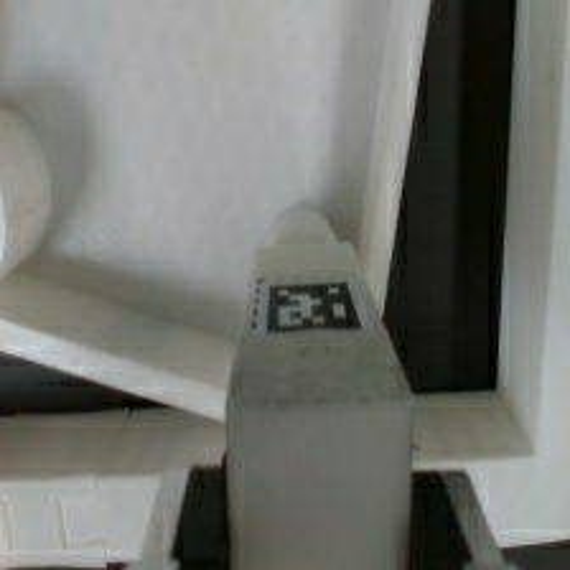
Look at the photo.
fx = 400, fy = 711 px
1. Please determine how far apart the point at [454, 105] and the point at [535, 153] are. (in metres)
0.028
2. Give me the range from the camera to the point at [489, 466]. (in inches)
5.3
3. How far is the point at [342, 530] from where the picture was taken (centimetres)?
6.6
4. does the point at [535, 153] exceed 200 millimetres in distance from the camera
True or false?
false
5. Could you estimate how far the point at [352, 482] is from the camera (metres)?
0.065
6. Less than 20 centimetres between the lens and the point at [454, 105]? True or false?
true
